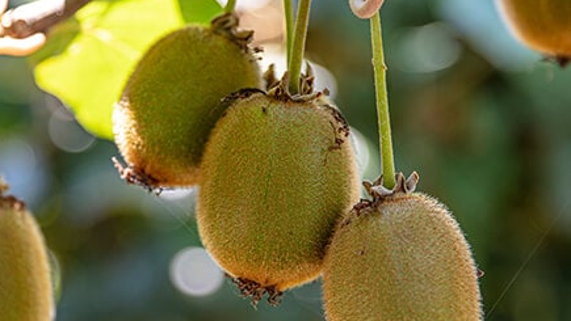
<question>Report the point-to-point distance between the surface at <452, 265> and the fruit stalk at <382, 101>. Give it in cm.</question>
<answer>approx. 5.1 cm</answer>
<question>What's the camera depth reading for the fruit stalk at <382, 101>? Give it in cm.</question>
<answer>approx. 50.8 cm</answer>
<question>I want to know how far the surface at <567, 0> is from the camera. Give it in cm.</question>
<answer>approx. 55.3 cm</answer>
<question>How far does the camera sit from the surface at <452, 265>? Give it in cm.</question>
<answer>approx. 49.1 cm</answer>
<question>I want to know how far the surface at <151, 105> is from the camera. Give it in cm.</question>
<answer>approx. 53.4 cm</answer>
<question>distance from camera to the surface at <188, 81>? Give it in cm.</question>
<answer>approx. 53.5 cm</answer>
